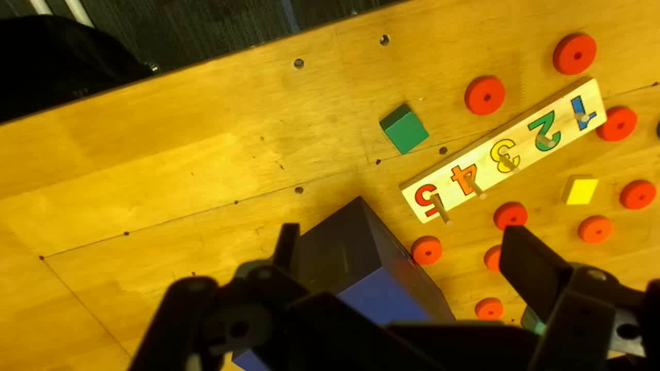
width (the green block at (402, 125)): 3.1cm
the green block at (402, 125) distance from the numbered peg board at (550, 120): 15.5cm
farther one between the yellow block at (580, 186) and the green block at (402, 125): the yellow block
